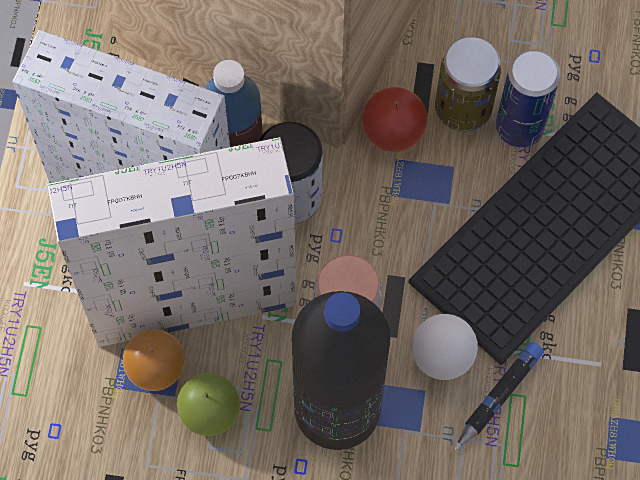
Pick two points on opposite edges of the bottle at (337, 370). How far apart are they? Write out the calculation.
Actual span: about 8.4 cm
Endpoints: (293, 370), (385, 370)
Span in the image = 385 - 293 = 92 px
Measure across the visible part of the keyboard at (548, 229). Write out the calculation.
Actual span: about 13.1 cm
Endpoints: (504, 185), (590, 271)
Span in the image = sqrt((590 - 504)^2 + (271 - 185)^2) = 122 px
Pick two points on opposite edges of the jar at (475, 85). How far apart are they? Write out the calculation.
Actual span: about 6.1 cm
Endpoints: (439, 77), (496, 90)
Span in the image = sqrt((496 - 439)^2 + (90 - 77)^2) = 58 px
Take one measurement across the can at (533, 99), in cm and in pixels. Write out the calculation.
Actual span: about 5.1 cm
Endpoints: (503, 92), (551, 104)
Span in the image = sqrt((551 - 503)^2 + (104 - 92)^2) = 49 px
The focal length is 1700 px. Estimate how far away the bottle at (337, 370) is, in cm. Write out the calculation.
Depth = focal length * actual span / span in the image = 1700 * 8.4 / 92 = 155.2 cm
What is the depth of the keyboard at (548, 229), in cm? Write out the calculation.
Depth = focal length * actual span / span in the image = 1700 * 13.1 / 122 = 182.5 cm
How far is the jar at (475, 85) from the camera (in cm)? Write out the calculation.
Depth = focal length * actual span / span in the image = 1700 * 6.1 / 58 = 178.8 cm
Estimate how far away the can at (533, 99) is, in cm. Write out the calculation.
Depth = focal length * actual span / span in the image = 1700 * 5.1 / 49 = 176.9 cm
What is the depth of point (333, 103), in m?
1.741
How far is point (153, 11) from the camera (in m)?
1.751
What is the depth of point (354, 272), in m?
1.679
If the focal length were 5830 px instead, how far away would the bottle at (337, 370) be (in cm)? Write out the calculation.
Depth = focal length * actual span / span in the image = 5830 * 8.4 / 92 = 532.3 cm
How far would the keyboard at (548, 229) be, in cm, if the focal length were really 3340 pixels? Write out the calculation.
Depth = focal length * actual span / span in the image = 3340 * 13.1 / 122 = 358.6 cm
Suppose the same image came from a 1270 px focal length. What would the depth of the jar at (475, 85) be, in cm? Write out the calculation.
Depth = focal length * actual span / span in the image = 1270 * 6.1 / 58 = 133.6 cm
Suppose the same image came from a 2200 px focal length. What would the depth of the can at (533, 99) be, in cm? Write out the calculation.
Depth = focal length * actual span / span in the image = 2200 * 5.1 / 49 = 229.0 cm
